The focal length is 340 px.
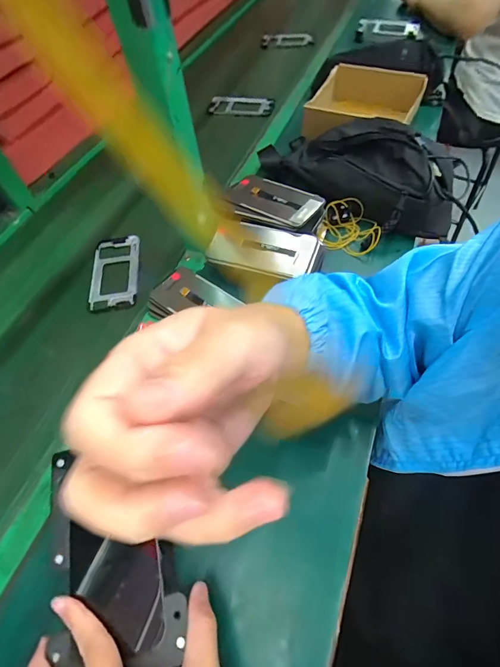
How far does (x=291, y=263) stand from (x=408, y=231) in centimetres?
20.3

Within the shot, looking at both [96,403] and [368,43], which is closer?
[96,403]

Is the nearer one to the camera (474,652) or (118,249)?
(474,652)

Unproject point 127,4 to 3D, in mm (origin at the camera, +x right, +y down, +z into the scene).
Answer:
(-106, -285, 298)

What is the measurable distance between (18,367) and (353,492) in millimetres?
478

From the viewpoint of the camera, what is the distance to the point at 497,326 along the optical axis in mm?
235

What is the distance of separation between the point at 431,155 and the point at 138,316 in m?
0.491

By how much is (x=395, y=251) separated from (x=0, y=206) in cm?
70.9

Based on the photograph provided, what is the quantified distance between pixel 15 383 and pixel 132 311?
187mm

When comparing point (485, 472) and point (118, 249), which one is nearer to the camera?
point (485, 472)

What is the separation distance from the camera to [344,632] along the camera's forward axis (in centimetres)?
32.6

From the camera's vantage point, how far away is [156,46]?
1.059 feet

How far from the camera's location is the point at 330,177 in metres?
0.573

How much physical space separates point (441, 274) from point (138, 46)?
349 millimetres

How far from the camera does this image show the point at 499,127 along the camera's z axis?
1.215 m

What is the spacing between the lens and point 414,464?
327mm

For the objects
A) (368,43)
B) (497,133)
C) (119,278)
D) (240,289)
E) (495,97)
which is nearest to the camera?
(240,289)

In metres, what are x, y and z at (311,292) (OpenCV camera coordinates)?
(0.048, -0.032, 0.268)

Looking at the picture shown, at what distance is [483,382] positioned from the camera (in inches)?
10.14

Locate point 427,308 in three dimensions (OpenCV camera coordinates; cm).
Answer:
(15.1, -2.2, 29.2)

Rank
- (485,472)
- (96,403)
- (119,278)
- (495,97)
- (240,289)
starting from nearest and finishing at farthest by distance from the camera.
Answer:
(96,403) → (485,472) → (240,289) → (119,278) → (495,97)

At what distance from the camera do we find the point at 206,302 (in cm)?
48.9

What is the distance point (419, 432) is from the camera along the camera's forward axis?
1.030ft
